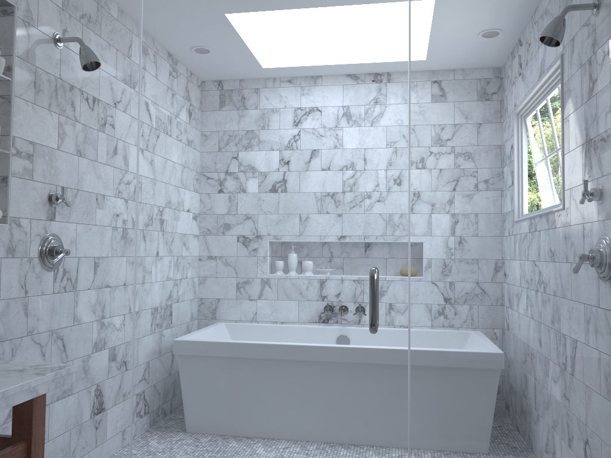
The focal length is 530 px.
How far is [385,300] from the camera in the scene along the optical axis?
5.47m

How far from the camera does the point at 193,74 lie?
6.56m

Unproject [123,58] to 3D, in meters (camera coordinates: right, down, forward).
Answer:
(-1.97, -1.86, 5.75)

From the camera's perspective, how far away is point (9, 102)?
4908 mm

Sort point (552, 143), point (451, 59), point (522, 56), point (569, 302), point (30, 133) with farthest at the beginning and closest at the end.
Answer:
point (451, 59)
point (522, 56)
point (552, 143)
point (30, 133)
point (569, 302)

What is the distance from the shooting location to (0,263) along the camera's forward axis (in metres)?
4.28

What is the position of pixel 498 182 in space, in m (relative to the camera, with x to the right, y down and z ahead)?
(2.18, -0.53, 5.97)

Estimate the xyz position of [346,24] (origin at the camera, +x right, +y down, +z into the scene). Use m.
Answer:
(0.51, -2.53, 6.55)

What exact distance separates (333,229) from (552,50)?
9.52 ft

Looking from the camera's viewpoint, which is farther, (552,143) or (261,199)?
(261,199)

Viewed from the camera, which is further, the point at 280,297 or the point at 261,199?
the point at 261,199

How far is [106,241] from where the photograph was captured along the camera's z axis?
4855 mm

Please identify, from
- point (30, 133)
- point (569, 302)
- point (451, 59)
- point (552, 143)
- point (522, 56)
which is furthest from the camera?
point (451, 59)

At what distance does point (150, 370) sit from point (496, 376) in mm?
3047

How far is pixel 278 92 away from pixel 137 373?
3691 millimetres

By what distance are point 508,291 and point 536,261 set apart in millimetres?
593

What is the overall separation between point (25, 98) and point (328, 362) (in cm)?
372

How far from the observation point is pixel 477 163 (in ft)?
19.9

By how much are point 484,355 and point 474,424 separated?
0.58 m

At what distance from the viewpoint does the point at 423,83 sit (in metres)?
6.42

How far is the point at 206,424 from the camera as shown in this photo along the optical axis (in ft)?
14.6

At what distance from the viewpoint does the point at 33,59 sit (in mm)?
5140
